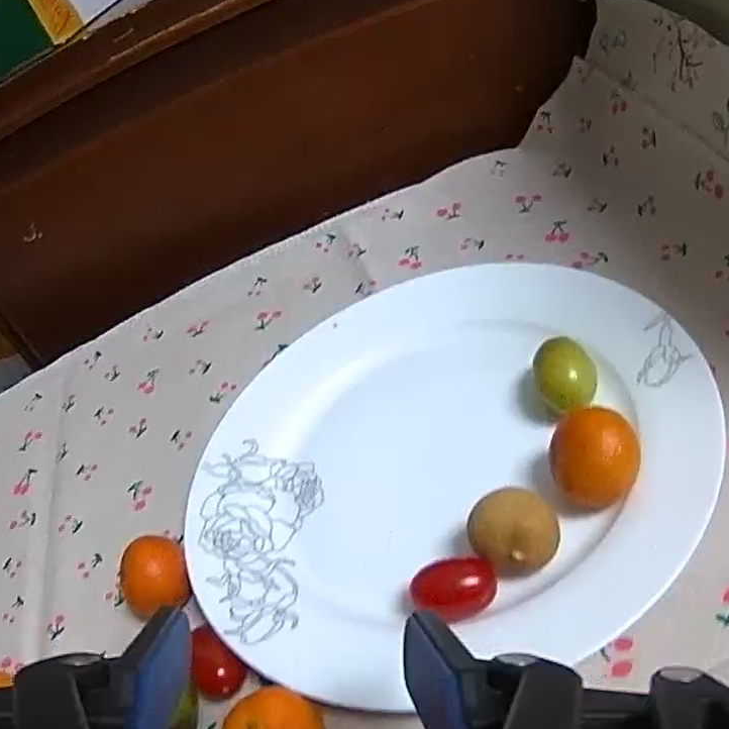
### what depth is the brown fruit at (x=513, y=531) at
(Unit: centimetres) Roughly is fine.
about 21 cm

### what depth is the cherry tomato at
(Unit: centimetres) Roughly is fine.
about 22 cm

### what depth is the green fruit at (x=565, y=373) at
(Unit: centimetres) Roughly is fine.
about 25 cm

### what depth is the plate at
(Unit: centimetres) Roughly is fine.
about 31 cm

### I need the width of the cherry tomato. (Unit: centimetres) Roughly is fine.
about 3 cm

